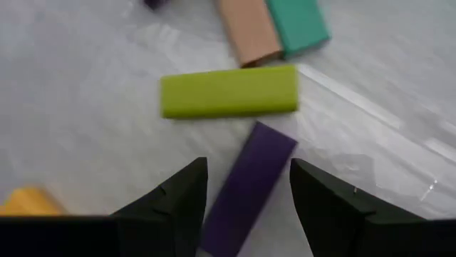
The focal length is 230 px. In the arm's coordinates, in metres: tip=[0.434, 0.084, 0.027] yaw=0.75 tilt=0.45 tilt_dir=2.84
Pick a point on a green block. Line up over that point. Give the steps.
Green block: at (228, 91)
Where the gripper would land: (253, 165)
Error right in the image: about -0.014 m
Error up in the image: about 0.039 m
Image right, in the arm's axes = (cos(yaw), sin(yaw)) = (cos(0.75), sin(0.75)) = (0.732, 0.682)
Image up, in the arm's axes = (-sin(yaw), cos(yaw)) = (-0.682, 0.732)
Move = error right * image right + error up * image up = -0.014 * (0.732, 0.682) + 0.039 * (-0.682, 0.732) = (-0.037, 0.019) m
New position = tip + move = (0.434, 0.084) + (-0.037, 0.019) = (0.397, 0.103) m
Length of the move = sqrt((-0.037)^2 + 0.019^2) = 0.042 m
Lined up to begin with (within 0.02 m)? 0.042 >= 0.02, so no
